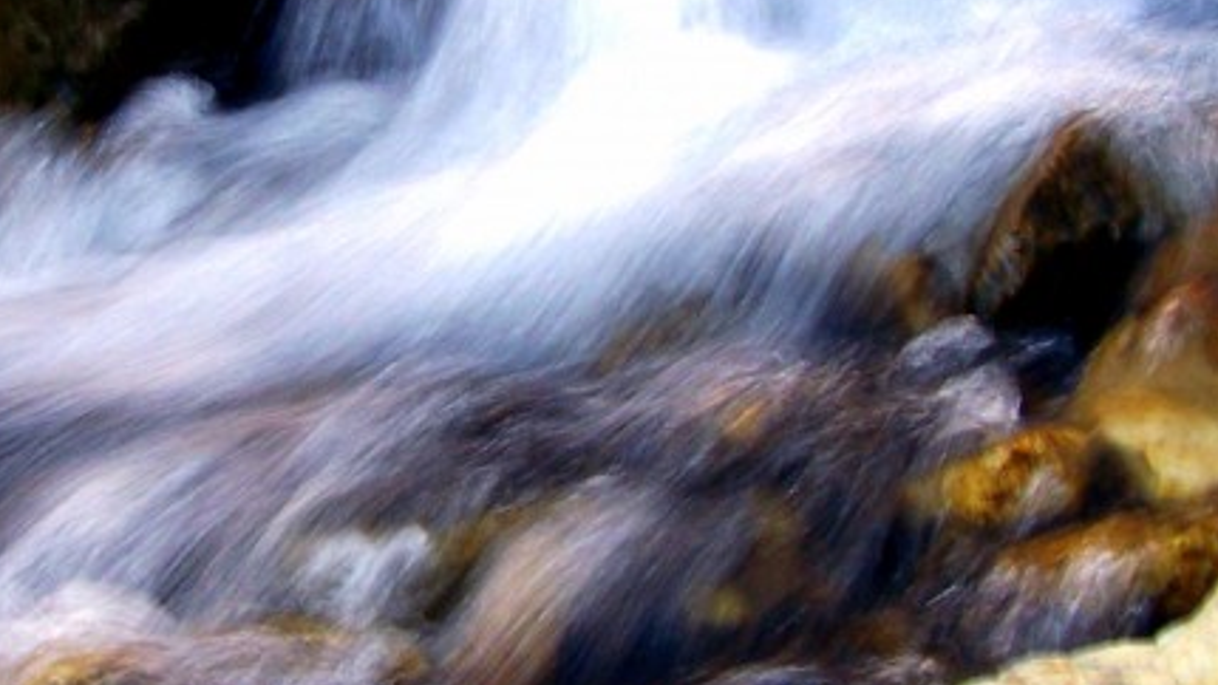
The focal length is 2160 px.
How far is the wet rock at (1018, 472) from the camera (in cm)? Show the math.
Edges: (916, 510), (1099, 451)
True size ≈ 26.3 cm
Size in pixels = sqrt((1099 - 916)^2 + (510 - 451)^2) = 192 px
Distance from the camera = focal length * true size / size in pixels = 2160 * 26.3 / 192 = 295.9 cm
